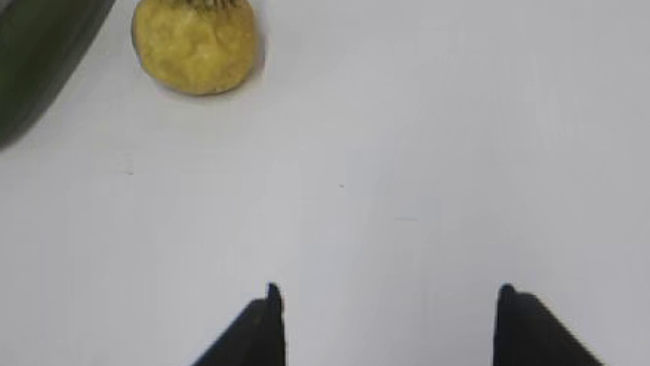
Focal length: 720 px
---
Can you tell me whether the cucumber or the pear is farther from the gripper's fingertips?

The cucumber.

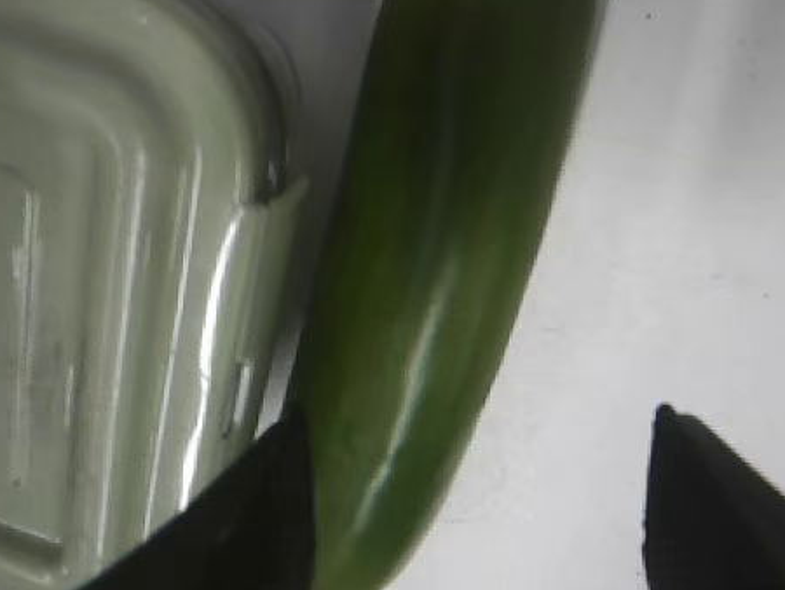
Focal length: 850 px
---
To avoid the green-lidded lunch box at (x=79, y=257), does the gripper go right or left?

Right.

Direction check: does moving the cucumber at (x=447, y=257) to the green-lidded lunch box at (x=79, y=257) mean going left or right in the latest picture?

Left.

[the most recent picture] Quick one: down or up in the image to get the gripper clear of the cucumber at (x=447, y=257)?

Down.

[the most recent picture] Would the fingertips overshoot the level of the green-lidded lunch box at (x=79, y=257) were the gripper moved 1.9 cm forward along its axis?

No.

